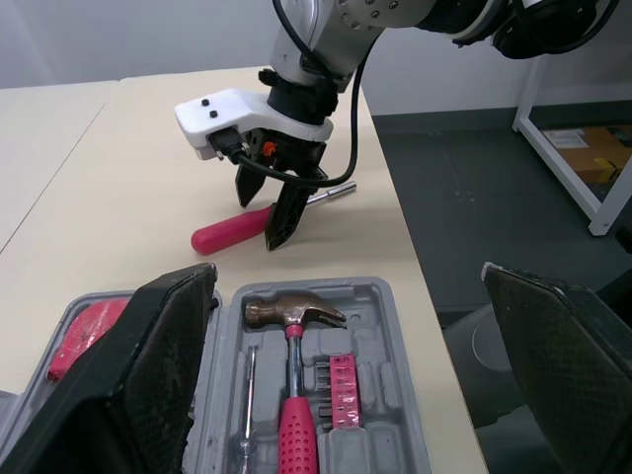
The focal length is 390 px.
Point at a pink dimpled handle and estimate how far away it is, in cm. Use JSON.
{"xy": [297, 432], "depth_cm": 22.1}
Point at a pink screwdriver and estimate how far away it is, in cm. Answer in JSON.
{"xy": [215, 237], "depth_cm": 33.6}
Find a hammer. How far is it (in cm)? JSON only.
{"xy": [292, 311], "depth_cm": 27.9}
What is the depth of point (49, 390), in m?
0.25
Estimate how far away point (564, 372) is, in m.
0.07
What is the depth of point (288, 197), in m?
0.32
